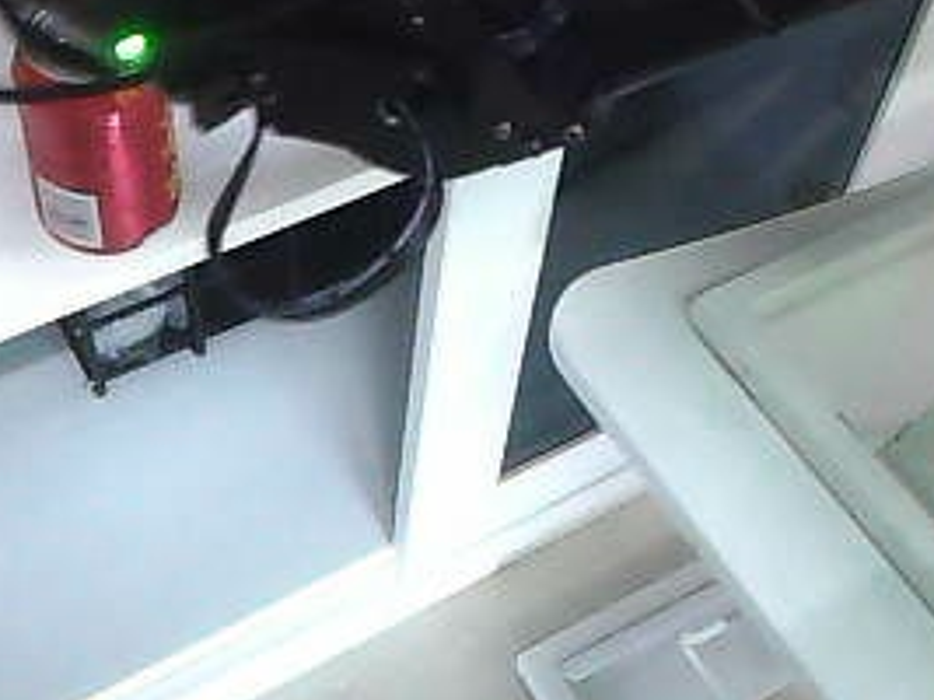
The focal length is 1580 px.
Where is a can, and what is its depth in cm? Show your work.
Pixel: (99, 152)
Endpoints: (34, 184), (176, 161)
Size in the image = sqrt((176 - 34)**2 + (184 - 161)**2) = 144 px
True size ~ 6.2 cm
Depth = focal length * true size / size in the image = 1580 * 6.2 / 144 = 68.0 cm
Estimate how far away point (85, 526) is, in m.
1.083
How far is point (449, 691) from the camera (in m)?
1.109
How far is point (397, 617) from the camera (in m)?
1.139
